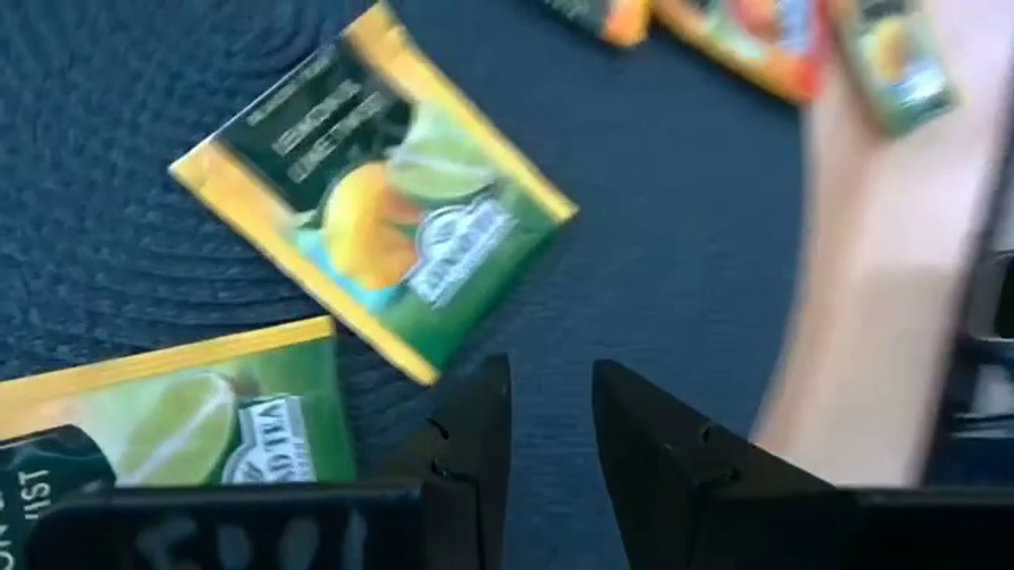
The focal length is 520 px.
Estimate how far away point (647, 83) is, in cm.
17.0
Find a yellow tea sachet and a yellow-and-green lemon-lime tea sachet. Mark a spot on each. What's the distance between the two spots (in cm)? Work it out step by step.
Yellow tea sachet: at (758, 34), depth ≈ 19.1 cm
Yellow-and-green lemon-lime tea sachet: at (360, 173), depth ≈ 13.1 cm
Offset across the image ≈ 14.7 cm
Depth offset = 19.1 - 13.1 = 6.0 cm
Distance = √(offset across the image² + depth offset²) = √(14.7² + 6.0²) = 15.9 cm
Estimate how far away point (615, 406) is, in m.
0.089
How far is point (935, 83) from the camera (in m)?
0.226
